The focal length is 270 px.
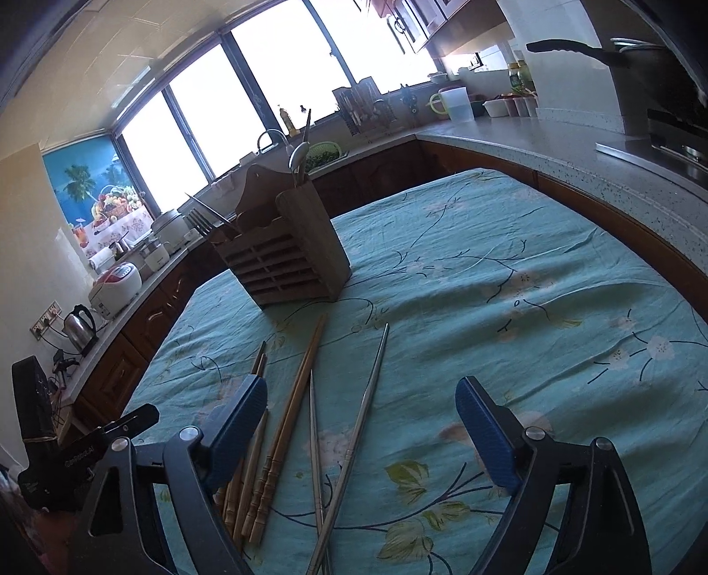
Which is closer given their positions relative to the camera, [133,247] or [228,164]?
[133,247]

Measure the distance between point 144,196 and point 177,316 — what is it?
1530 millimetres

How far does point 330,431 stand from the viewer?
18.4 centimetres

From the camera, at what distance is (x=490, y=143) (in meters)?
0.440

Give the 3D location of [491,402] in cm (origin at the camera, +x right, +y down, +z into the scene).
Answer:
(4.8, 3.6, 8.6)

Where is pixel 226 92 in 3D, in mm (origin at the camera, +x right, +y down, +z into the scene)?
(-1004, -1594, 1411)

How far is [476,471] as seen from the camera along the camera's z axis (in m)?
0.121

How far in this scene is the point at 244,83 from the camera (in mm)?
1373

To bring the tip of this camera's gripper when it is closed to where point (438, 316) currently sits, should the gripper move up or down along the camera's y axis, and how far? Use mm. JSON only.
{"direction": "up", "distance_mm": 25}

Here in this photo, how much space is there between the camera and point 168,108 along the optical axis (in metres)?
1.375

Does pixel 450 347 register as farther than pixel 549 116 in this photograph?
No

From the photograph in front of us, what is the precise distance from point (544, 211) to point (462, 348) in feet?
0.792

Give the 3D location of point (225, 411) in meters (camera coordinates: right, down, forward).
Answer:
(-0.047, 0.038, 0.082)

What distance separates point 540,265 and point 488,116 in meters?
1.095

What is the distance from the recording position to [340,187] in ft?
4.068

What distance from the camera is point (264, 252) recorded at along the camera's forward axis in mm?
305

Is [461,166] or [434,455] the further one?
[461,166]

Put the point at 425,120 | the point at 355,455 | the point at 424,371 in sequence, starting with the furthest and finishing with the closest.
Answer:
the point at 425,120
the point at 424,371
the point at 355,455

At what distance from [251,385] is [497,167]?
599mm

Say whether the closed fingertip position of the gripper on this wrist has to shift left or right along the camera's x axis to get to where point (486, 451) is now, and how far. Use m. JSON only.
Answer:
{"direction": "right", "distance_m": 0.043}

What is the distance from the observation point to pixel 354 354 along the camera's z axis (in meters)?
0.238

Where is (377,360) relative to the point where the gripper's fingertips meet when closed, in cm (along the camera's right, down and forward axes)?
(1.3, 1.0, 8.9)

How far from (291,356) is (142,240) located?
2114 millimetres

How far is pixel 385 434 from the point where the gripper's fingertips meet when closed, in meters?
0.065

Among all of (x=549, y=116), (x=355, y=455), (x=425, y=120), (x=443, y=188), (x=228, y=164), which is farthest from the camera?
(x=228, y=164)

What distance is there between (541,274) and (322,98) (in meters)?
1.955

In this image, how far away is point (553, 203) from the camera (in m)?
0.287
